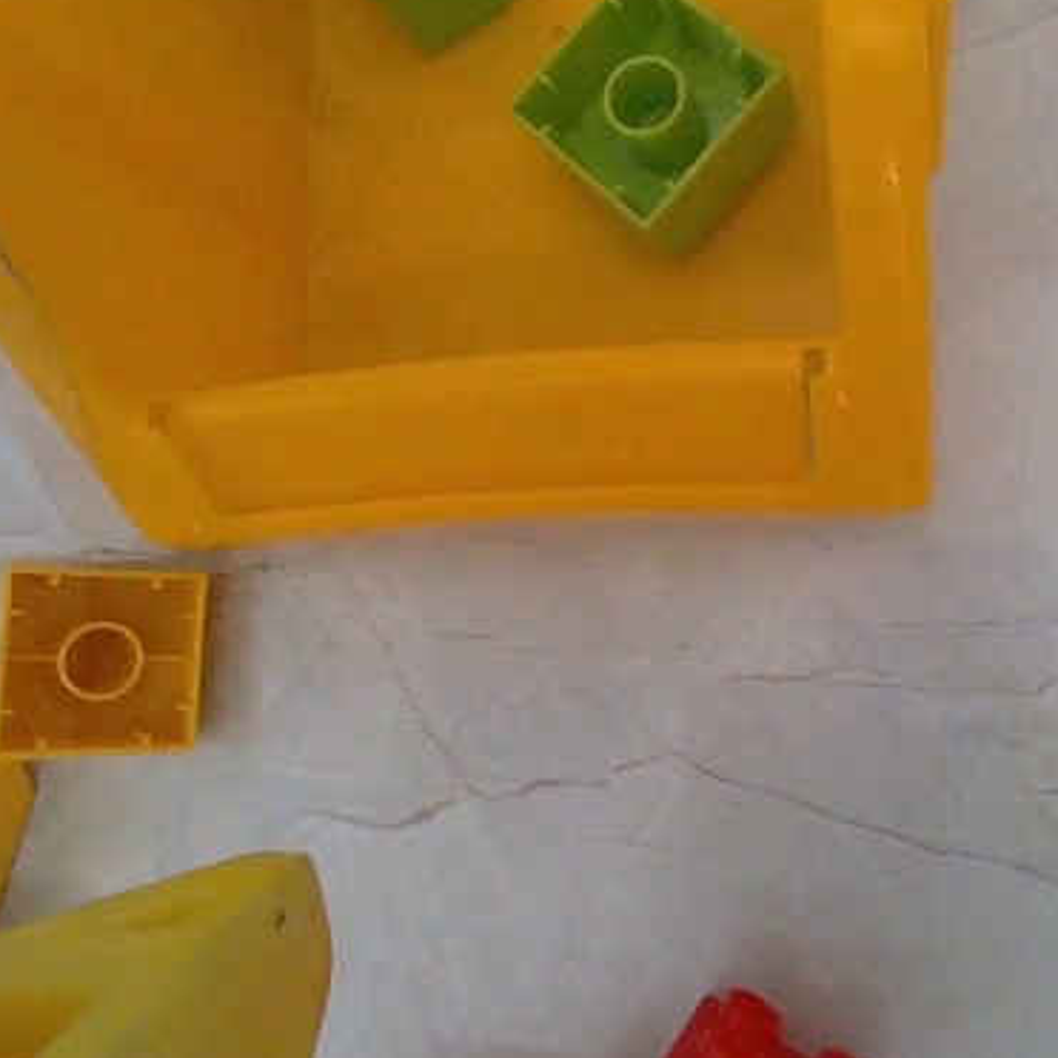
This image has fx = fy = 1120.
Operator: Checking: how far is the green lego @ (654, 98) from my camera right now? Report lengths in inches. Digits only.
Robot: 6.9
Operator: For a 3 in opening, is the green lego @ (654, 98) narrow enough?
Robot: Yes.
